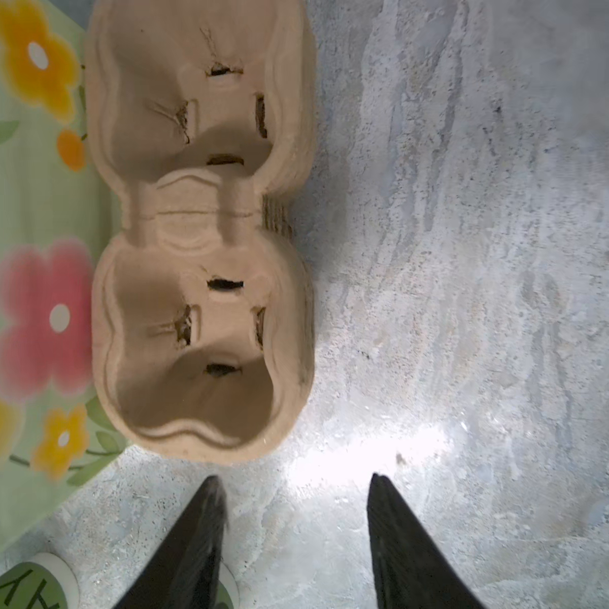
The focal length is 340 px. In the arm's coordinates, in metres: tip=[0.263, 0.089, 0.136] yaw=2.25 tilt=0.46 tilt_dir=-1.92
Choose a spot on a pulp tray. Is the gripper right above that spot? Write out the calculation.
Pulp tray: pixel (205, 237)
Spot straight below the gripper: (341, 367)
Offset right in the picture ≈ -0.052 m
Offset up in the picture ≈ 0.072 m
Picture right, in the arm's axes = (cos(yaw), sin(yaw)) = (cos(2.25), sin(2.25)) = (-0.628, 0.778)
Picture up, in the arm's axes = (-sin(yaw), cos(yaw)) = (-0.778, -0.628)
Move = offset right · picture right + offset up · picture up = -0.052 · (-0.628, 0.778) + 0.072 · (-0.778, -0.628) = (-0.023, -0.086) m
New position = tip + move = (0.263, 0.089) + (-0.023, -0.086) = (0.240, 0.003) m
Length of the move = √((-0.023)² + (-0.086)²) = 0.089 m
Lined up (within 0.02 m)? 0.089 ≥ 0.02, so no
